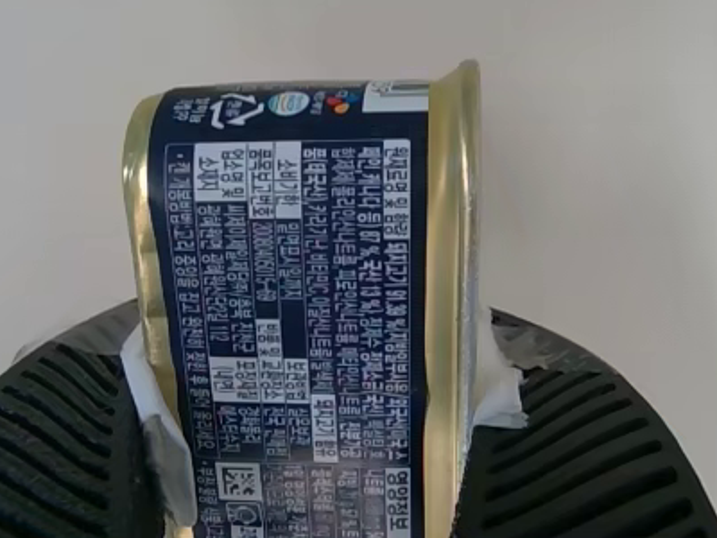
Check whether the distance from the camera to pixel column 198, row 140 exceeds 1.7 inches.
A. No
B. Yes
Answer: B
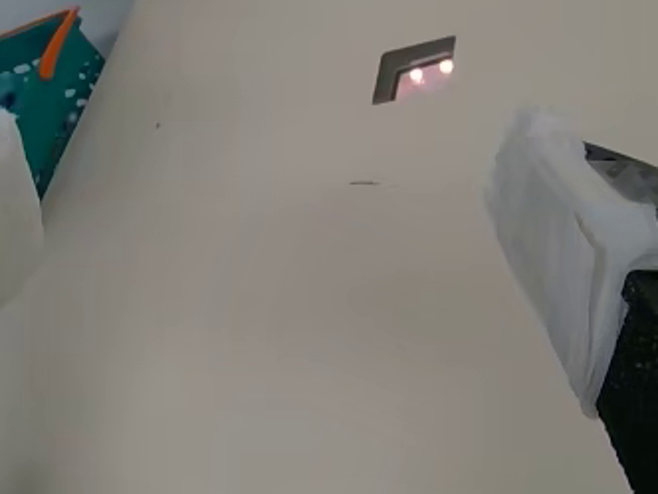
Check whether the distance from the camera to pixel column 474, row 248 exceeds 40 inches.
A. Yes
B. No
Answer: B
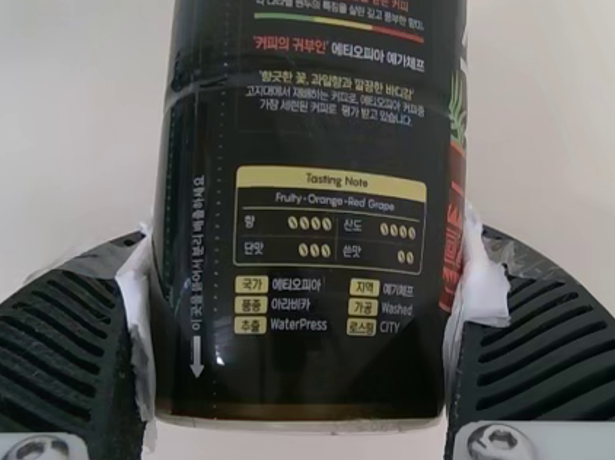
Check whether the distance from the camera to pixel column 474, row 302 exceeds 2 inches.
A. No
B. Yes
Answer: B
